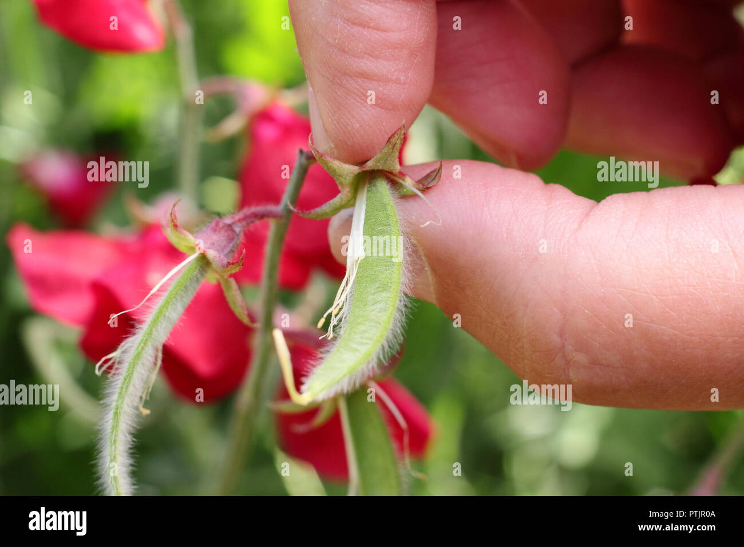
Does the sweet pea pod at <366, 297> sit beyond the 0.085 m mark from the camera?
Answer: Yes
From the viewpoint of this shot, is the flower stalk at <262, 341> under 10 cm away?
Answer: No
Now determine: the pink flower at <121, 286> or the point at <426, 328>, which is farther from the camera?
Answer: The point at <426, 328>
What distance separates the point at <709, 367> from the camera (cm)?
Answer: 15.1 cm
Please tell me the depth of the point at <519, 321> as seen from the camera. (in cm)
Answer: 15.4 cm
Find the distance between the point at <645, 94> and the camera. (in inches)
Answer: 8.5 in
